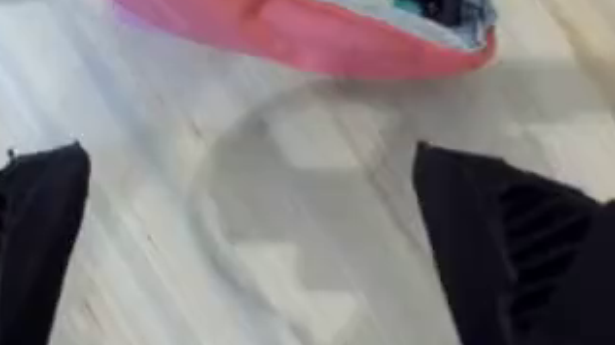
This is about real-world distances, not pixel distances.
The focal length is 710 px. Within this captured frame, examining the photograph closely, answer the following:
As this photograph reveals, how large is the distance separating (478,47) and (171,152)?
19.6 centimetres

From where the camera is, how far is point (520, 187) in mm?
163

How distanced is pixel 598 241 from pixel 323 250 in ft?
0.993

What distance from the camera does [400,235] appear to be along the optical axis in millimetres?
436

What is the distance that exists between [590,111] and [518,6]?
72 millimetres

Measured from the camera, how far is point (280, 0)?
1.106ft

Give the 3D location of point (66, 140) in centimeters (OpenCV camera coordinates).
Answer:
(-15.3, -2.0, 44.0)

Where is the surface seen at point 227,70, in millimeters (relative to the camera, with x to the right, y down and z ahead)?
(-48, -62, 424)

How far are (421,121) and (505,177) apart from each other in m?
0.258

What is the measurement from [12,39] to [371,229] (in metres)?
0.253

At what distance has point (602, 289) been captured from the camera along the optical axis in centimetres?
13.3

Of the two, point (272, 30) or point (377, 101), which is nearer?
point (272, 30)

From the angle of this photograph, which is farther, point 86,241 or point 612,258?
point 86,241

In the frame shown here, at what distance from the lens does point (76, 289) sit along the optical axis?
1.501ft

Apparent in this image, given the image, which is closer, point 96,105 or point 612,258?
point 612,258

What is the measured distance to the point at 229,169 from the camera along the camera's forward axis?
436 millimetres

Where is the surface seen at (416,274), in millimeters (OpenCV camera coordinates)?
(64, 60, 440)

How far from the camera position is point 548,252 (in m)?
0.148

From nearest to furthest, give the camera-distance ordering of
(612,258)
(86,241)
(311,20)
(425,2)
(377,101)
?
(612,258)
(311,20)
(425,2)
(377,101)
(86,241)

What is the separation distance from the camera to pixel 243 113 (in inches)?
16.87

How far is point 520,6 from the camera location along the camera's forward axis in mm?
407

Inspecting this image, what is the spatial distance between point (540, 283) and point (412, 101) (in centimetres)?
28.6

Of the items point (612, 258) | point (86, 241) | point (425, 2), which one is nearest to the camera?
point (612, 258)
